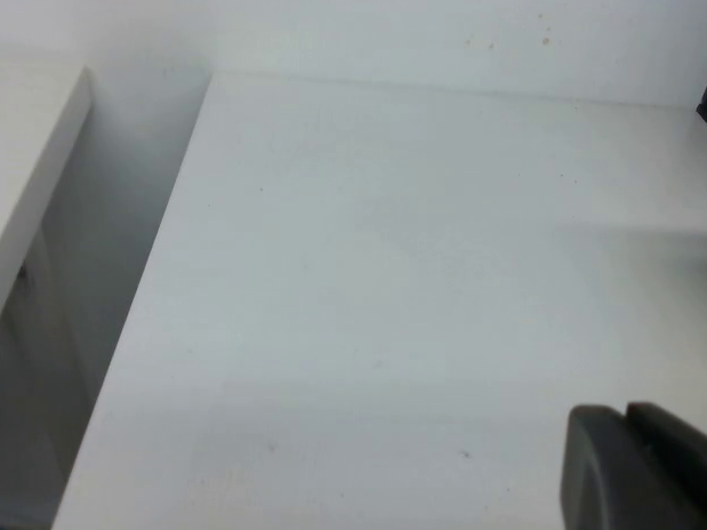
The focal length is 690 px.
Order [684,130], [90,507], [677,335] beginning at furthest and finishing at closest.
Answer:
1. [684,130]
2. [677,335]
3. [90,507]

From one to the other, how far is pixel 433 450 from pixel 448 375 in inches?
1.85

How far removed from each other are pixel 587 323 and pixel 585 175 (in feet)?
0.553

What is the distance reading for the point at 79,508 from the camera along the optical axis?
0.263 meters

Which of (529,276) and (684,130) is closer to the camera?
(529,276)

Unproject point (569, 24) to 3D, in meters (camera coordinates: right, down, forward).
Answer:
(0.176, -0.196, 0.571)

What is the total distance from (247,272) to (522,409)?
16.3cm

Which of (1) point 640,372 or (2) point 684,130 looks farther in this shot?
(2) point 684,130

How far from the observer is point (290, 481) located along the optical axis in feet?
0.922

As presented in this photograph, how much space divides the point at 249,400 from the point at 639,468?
9.57 inches

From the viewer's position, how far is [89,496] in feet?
0.876

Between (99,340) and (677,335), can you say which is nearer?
(677,335)

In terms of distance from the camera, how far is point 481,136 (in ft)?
1.769

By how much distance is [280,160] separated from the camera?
481 millimetres

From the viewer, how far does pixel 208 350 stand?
33.3 centimetres

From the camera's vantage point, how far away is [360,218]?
43.5cm

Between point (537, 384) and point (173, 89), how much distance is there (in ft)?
1.346

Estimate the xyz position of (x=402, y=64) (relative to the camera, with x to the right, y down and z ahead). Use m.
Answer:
(0.041, -0.169, 0.587)

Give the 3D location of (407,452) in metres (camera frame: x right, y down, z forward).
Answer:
(0.023, 0.081, 0.298)

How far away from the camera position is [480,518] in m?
0.277

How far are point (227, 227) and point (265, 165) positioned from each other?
0.078 meters

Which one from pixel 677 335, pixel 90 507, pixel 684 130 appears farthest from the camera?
pixel 684 130

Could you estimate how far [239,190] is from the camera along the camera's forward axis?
447 millimetres
